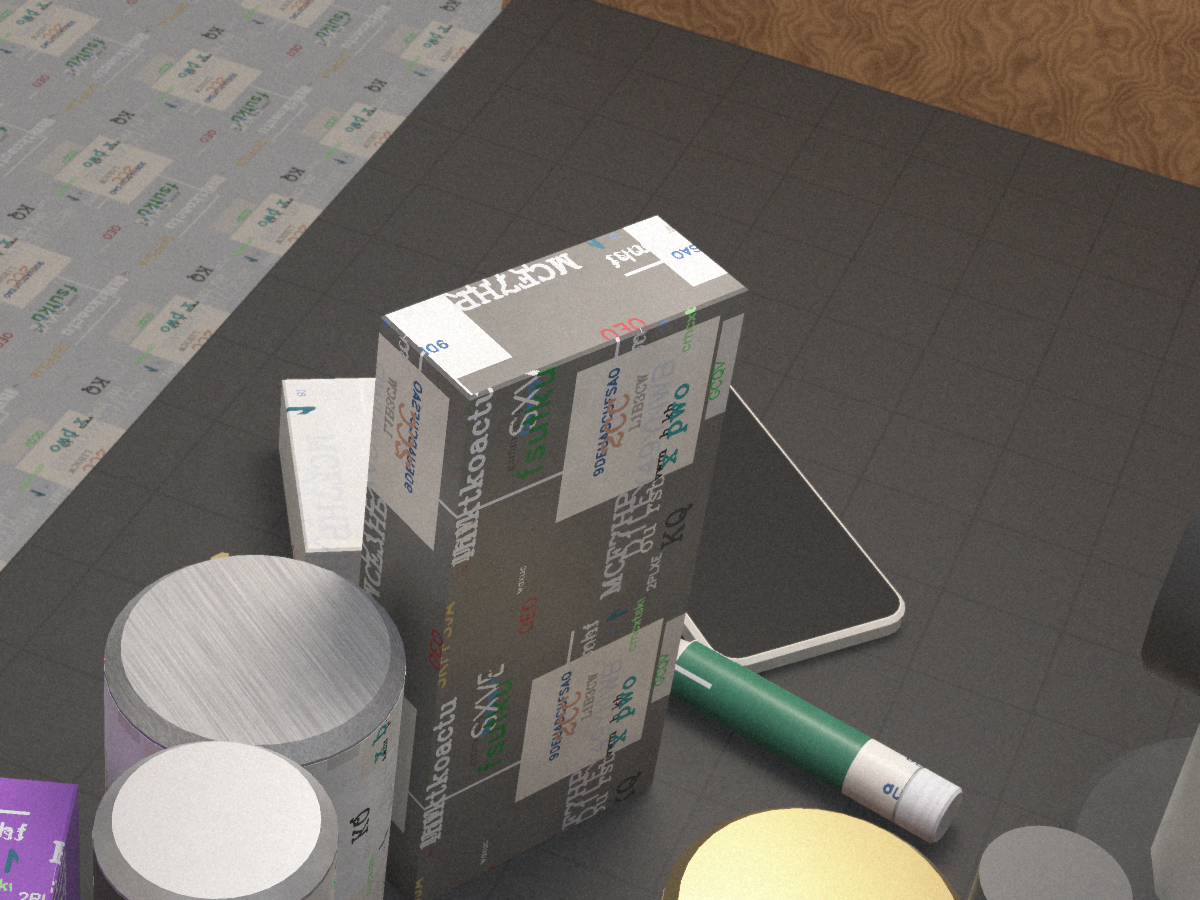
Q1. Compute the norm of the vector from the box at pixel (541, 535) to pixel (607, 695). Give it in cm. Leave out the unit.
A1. 8.3

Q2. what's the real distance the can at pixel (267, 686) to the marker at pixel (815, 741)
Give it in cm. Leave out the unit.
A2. 20.2

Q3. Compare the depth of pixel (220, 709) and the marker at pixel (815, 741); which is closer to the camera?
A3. pixel (220, 709)

